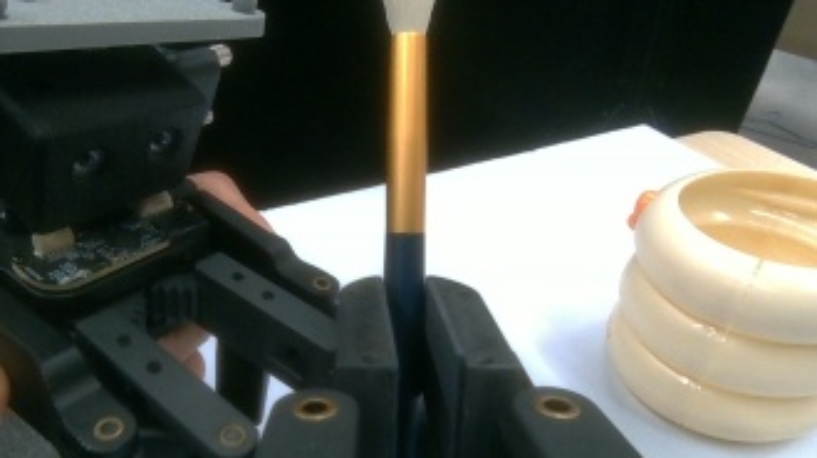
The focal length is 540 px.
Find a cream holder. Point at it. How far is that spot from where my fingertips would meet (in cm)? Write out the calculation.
Where the fingertips would meet: pixel (395, 326), depth ≈ 11.2 cm
Cream holder: pixel (746, 318), depth ≈ 20.4 cm
Ahead = object depth − fingertip depth = 20.4 − 11.2 = 9.2 cm
Right of the fingertips ≈ 14.2 cm
Down from the fingertips ≈ 0.4 cm
Straight-line distance = √(ahead² + right² + down²) = √(9.2² + 14.2² + 0.4²) = 16.9 cm
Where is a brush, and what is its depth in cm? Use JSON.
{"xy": [409, 45], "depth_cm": 8.1}
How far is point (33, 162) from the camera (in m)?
0.11
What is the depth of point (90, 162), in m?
0.12
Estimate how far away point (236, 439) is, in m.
0.10
